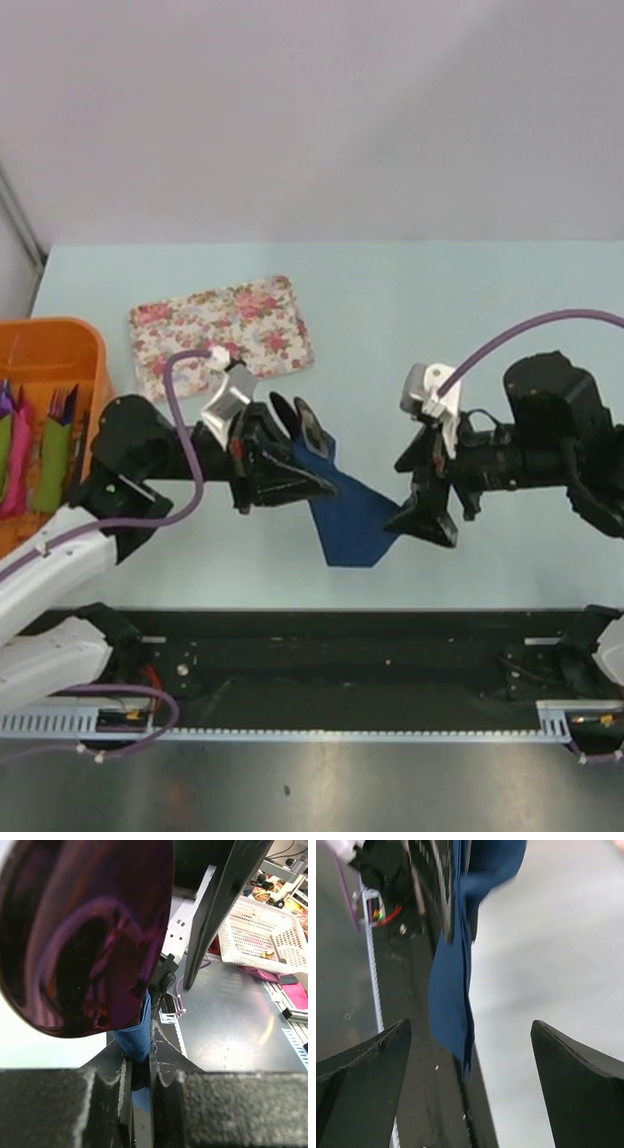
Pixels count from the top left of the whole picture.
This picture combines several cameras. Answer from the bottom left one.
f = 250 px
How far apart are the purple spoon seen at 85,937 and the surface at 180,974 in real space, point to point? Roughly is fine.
Roughly 27 inches.
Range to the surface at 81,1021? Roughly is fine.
Roughly 3 inches.
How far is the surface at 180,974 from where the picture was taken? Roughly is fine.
Roughly 29 inches.
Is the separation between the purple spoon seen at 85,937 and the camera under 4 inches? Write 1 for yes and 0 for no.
1
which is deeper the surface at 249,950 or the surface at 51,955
The surface at 249,950.
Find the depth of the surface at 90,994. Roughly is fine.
Roughly 3 inches.
